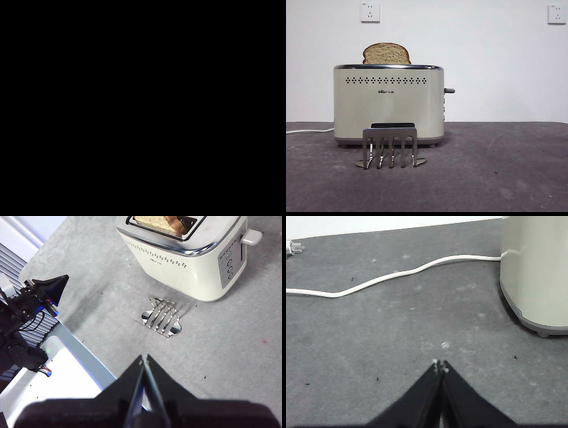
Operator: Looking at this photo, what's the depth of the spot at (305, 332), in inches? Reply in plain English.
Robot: Maybe 15.2 inches.
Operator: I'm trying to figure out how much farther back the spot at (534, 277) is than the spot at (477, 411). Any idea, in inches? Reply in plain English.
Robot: Close to 7.7 inches.
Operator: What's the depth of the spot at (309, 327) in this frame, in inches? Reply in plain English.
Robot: About 15.6 inches.
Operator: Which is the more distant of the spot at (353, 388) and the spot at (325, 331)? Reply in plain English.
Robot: the spot at (325, 331)
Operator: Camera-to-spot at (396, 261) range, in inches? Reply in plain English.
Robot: Roughly 22.0 inches.
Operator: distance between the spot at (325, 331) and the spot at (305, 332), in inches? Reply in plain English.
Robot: It's about 1.1 inches.
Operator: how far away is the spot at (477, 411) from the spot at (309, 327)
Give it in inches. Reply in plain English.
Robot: Best guess: 14.0 inches.
